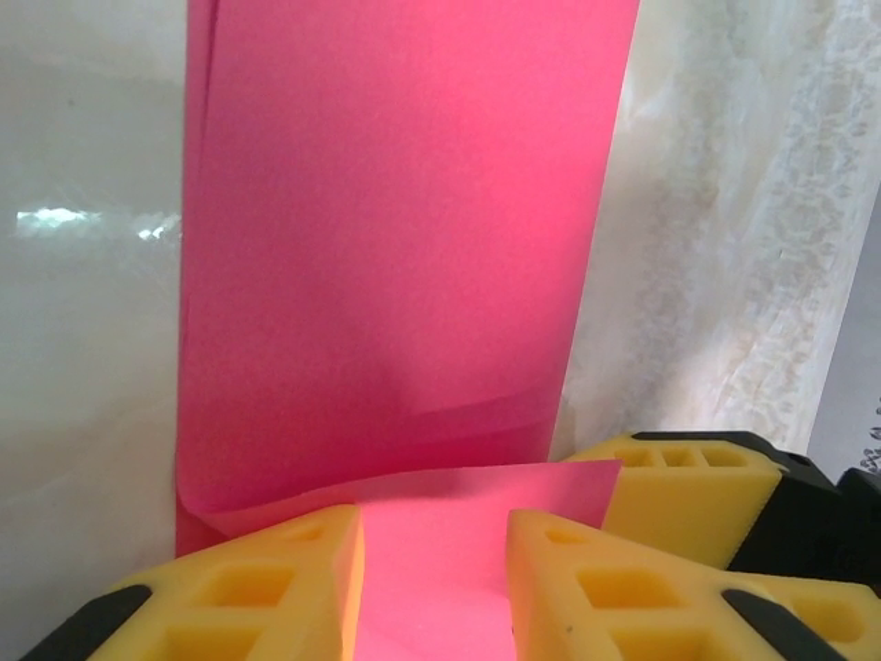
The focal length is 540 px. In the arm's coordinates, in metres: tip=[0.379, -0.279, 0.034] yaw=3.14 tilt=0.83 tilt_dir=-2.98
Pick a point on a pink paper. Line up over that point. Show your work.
Pink paper: at (395, 157)
Spot straight below the gripper: (403, 512)
Offset right in the picture ≈ 0.007 m
Offset up in the picture ≈ 0.061 m
Picture right, in the arm's axes = (cos(yaw), sin(yaw)) = (cos(3.14), sin(3.14)) = (-1.000, 0.002)
Picture up, in the arm's axes = (-sin(yaw), cos(yaw)) = (-0.002, -1.000)
Move = offset right × picture right + offset up × picture up = 0.007 × (-1.000, 0.002) + 0.061 × (-0.002, -1.000) = (-0.007, -0.061) m
Target = tip + move = (0.379, -0.279) + (-0.007, -0.061) = (0.372, -0.340) m
Distance to move = √((-0.007)² + (-0.061)²) = 0.061 m
Lined up before moving (within 0.02 m)? 0.061 ≥ 0.02, so no
